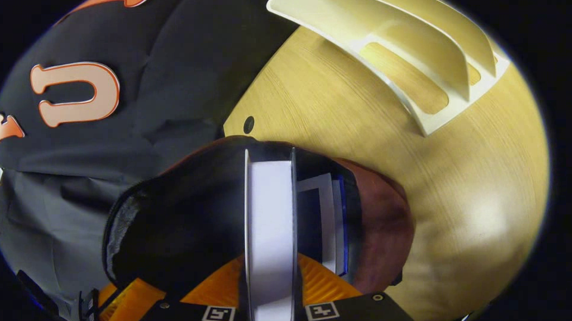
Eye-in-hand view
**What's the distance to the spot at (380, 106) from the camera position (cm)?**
28.6cm

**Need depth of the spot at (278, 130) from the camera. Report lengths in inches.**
19.2in

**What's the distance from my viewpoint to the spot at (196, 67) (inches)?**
16.4in

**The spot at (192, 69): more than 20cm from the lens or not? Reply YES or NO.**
YES

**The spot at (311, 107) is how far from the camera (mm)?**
412mm

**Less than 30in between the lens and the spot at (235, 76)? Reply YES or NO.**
YES

